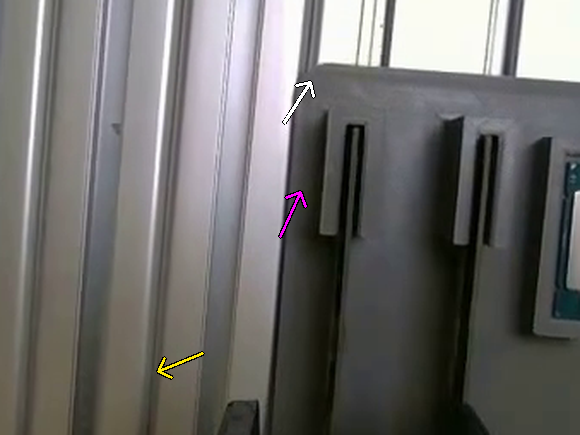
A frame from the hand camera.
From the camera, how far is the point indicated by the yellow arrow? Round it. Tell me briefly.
About 8 inches from the camera.
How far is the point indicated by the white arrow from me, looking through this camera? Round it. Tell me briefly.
Looks like 8 inches.
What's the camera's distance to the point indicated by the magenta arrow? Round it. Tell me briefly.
8 inches.
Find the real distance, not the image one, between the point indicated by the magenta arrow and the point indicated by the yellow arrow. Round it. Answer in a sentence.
My estimate is 3 inches.
